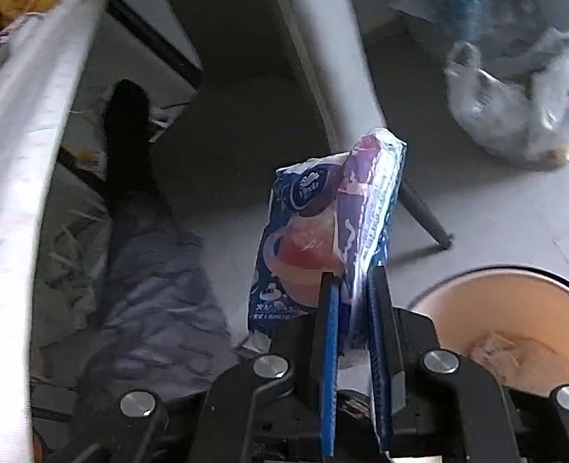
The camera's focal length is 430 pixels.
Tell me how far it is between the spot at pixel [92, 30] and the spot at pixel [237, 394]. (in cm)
51.1
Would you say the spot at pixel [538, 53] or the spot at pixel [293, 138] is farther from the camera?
spot at pixel [538, 53]
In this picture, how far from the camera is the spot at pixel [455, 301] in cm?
43.2
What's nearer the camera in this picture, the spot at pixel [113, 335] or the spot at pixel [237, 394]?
spot at pixel [237, 394]
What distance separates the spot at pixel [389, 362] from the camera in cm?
8.0
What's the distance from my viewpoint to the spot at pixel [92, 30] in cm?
44.8
